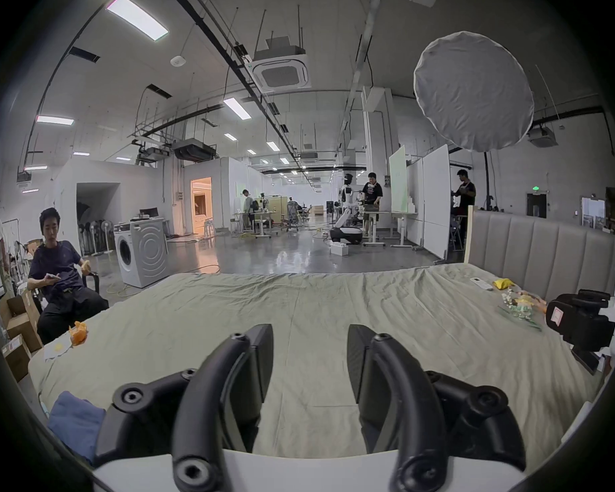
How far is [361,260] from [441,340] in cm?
258.7

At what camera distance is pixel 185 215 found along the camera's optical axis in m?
6.40

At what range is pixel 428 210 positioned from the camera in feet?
9.58

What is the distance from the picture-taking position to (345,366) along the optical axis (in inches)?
15.14

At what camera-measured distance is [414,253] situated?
3116mm

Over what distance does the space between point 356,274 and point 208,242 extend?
528.4 cm

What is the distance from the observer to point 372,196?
13.505ft

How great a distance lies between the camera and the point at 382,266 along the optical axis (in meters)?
2.57

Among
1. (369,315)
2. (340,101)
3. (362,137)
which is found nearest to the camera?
(369,315)

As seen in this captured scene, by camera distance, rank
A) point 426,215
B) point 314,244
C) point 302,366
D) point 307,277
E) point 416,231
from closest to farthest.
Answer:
1. point 302,366
2. point 307,277
3. point 426,215
4. point 416,231
5. point 314,244

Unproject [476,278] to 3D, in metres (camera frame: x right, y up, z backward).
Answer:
(0.876, -0.174, -0.723)

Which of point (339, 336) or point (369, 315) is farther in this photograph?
point (369, 315)

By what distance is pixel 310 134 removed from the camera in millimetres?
7117

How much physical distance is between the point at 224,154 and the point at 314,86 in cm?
426.3

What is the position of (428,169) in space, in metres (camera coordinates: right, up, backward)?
(2.112, 1.335, -2.715)

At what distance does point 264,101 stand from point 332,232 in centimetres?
424.6

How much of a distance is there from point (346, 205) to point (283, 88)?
2.80 metres

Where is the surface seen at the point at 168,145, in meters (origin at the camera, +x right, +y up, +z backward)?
(-5.046, 3.610, -5.042)

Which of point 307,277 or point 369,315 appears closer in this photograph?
point 369,315

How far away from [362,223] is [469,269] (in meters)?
3.70

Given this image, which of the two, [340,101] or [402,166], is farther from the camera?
[340,101]

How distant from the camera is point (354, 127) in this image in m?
6.10

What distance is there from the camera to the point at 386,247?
12.137 feet
